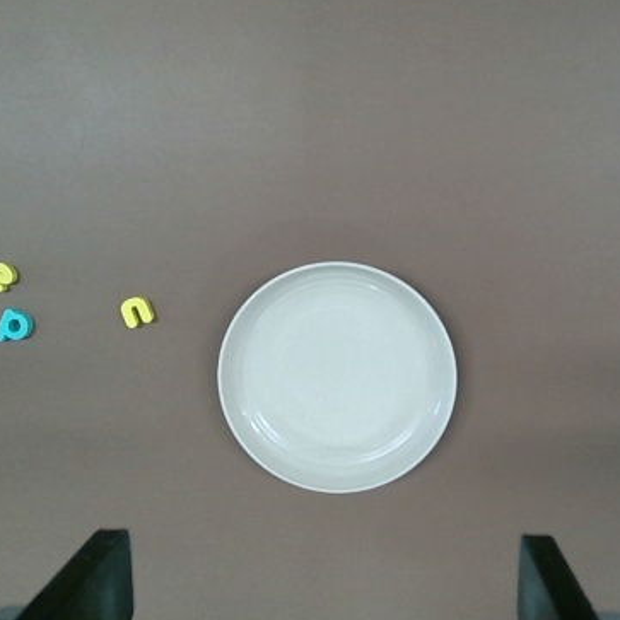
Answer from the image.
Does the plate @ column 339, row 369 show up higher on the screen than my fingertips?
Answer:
yes
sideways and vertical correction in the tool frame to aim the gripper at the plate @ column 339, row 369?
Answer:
left 16mm; down 39mm
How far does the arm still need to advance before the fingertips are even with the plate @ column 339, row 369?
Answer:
401mm
